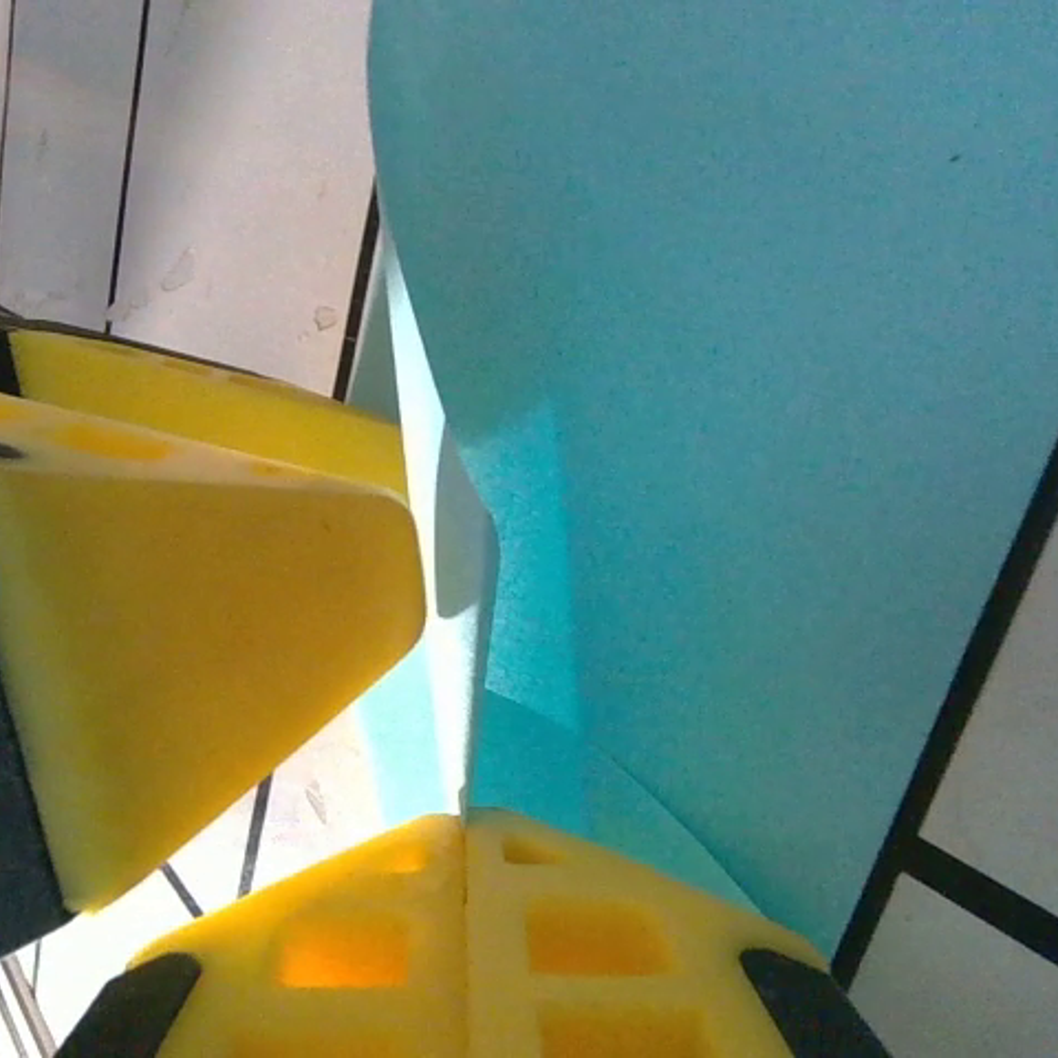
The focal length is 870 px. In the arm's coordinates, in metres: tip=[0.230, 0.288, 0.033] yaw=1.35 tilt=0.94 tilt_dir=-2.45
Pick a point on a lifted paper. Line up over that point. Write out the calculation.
Lifted paper: pixel (796, 331)
Spot straight below the gripper: (461, 859)
Error right in the picture: about 0.029 m
Error up in the picture: about 0.055 m
Picture right, in the arm's axes = (cos(yaw), sin(yaw)) = (cos(1.35), sin(1.35)) = (0.219, 0.976)
Picture up, in the arm's axes = (-sin(yaw), cos(yaw)) = (-0.976, 0.219)
Move = error right * picture right + error up * picture up = 0.029 * (0.219, 0.976) + 0.055 * (-0.976, 0.219) = (-0.047, 0.040) m
Target = tip + move = (0.230, 0.288) + (-0.047, 0.040) = (0.183, 0.328) m
Length of the move = sqrt((-0.047)^2 + 0.040^2) = 0.062 m
Lined up already (within 0.02 m)? 0.062 >= 0.02, so no
